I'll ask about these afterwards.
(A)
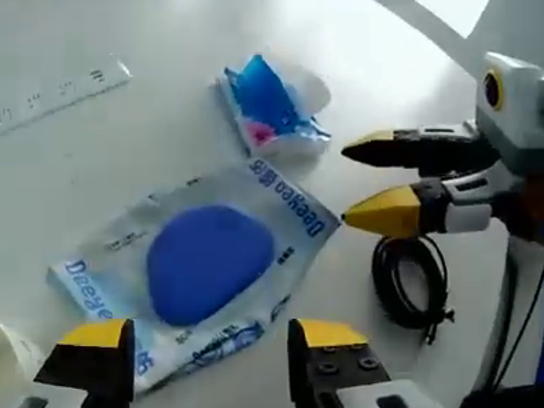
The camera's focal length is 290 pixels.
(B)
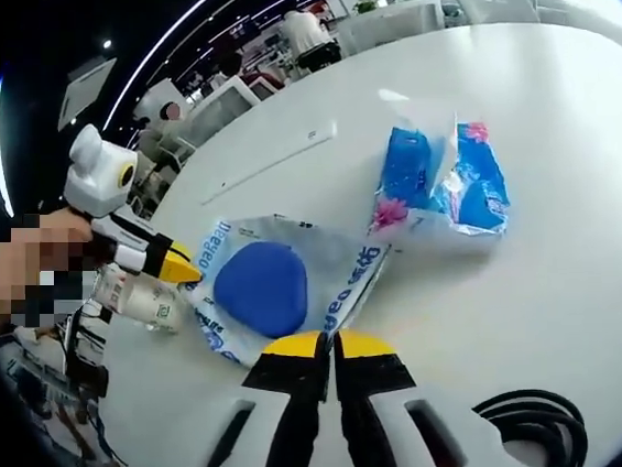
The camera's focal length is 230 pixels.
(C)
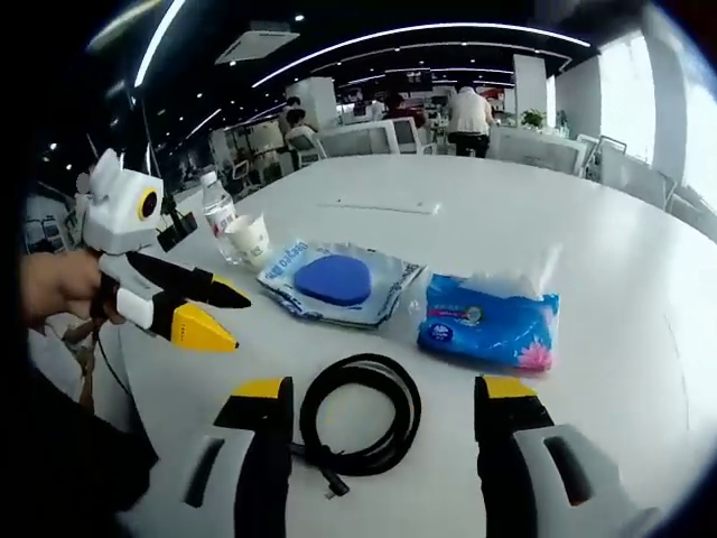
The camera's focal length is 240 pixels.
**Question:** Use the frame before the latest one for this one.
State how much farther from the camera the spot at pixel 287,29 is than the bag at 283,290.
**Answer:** Roughly 57.6 inches.

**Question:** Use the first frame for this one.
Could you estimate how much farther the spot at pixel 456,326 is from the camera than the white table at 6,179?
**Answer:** Roughly 2.7 inches.

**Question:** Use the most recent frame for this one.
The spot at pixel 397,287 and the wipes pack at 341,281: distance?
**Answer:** Roughly 3.0 inches.

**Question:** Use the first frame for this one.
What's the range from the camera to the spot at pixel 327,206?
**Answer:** Roughly 11.3 inches.

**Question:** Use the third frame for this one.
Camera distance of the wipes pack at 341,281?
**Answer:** Roughly 11.9 inches.

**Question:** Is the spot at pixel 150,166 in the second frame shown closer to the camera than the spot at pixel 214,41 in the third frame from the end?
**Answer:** No.

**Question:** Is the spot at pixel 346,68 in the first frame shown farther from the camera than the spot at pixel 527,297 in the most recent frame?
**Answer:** Yes.

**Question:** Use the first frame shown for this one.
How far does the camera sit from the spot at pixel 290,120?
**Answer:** Roughly 11.8 inches.

